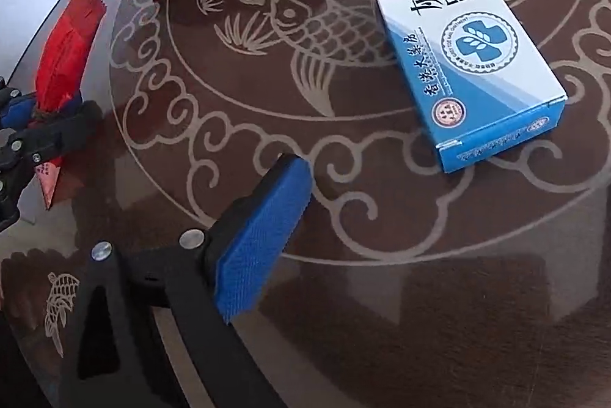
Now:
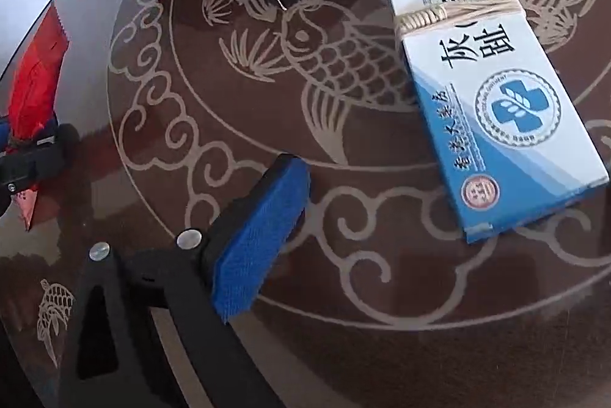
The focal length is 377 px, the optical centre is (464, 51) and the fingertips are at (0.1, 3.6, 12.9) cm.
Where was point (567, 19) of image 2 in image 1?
out of view
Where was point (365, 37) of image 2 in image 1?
[346, 8]
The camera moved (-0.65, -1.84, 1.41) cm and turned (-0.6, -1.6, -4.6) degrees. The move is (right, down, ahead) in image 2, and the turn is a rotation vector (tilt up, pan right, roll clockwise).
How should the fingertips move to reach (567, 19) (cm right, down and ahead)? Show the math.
Same point in image 1: out of view, so can't triangulate
Estimated depth ≈ 14.8 cm
Right of the camera ≈ 4.2 cm
Down from the camera ≈ -1.3 cm
Offset = (right, down, depth) - fingertips = (4.2, -1.3, 14.8) - (0.1, 3.6, 12.9) = (4.1, -4.9, 1.9) cm
Between the fingers? no
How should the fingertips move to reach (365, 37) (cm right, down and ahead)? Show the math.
Same point in image 1: (346, 8)
Lens distortion: small
With the camera's turn undone = (346, 8) rotated by (0.6, 1.6, 4.6) degrees = (361, -4)
Disparity in y = -4 - 37 = -41 px
Pixels from centre = -4 - 51 = -55 px
Depth = (focal length × move down - pixels from centre × move ahead) / disparity = (377 × (-1.84) - (-55) × 1.41) / (-41) = (-693.68 - (-77.55)) / (-41) = -616.13 / (-41) = 15.0 cm
Right of the camera = (x - centre x) × depth / focal length = (365 - 464) × 15.0 / 377 = -3.9 cm
Down from the camera = (y - centre y) × depth / focal length = (37 - 51) × 15.0 / 377 = -0.6 cm
Offset = (right, down, depth) - fingertips = (-3.9, -0.6, 15.0) - (0.1, 3.6, 12.9) = (-4.0, -4.2, 2.1) cm
Between the fingers? no
